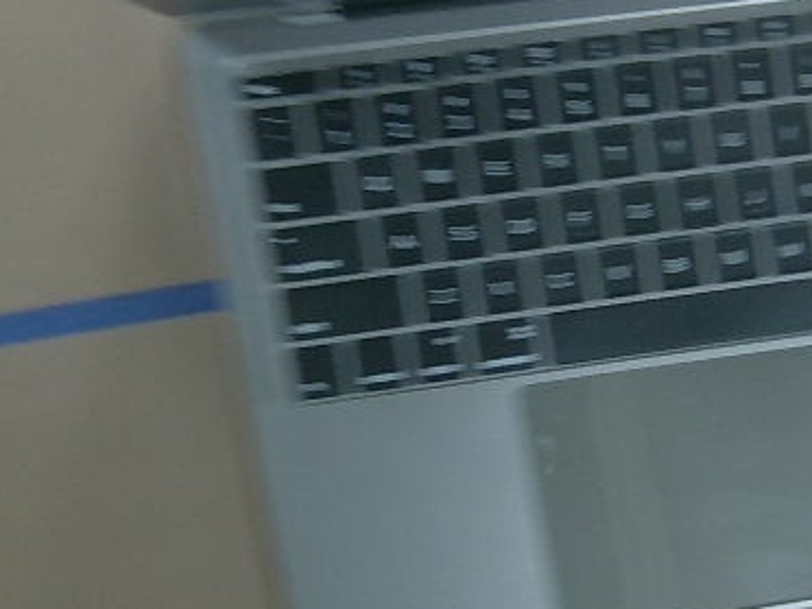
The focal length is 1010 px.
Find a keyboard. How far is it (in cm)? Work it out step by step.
Location: (634, 186)
Edges: (651, 17), (698, 348)
Size in pixels = sqrt((698 - 651)**2 + (348 - 17)**2) = 334 px
Actual size ~ 10.1 cm
Depth = focal length * actual size / size in pixels = 1010 * 10.1 / 334 = 30.5 cm
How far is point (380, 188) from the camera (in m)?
0.302
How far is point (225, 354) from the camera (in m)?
0.315
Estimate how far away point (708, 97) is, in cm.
30.5
